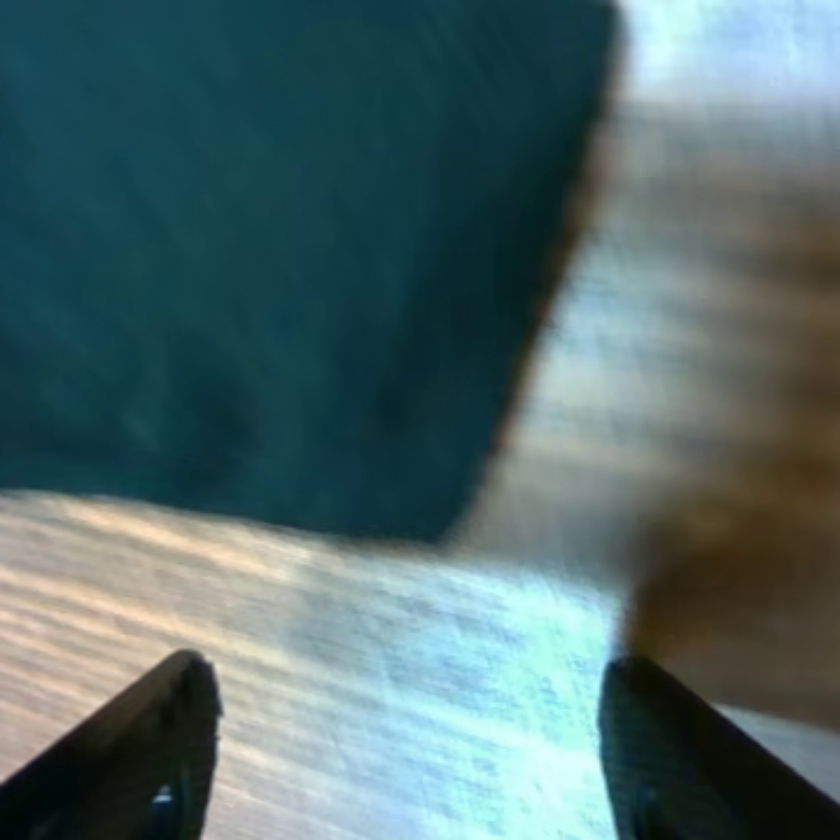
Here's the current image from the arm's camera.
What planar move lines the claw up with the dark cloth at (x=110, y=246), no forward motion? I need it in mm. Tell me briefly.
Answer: 45 millimeters to the left and 47 millimeters up.
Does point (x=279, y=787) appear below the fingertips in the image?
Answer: Yes.
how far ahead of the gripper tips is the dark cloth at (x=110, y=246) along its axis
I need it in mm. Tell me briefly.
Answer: It's 42 millimeters.
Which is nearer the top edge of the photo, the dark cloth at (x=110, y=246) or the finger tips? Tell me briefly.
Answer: The dark cloth at (x=110, y=246) is closer to the top edge than the finger tips.
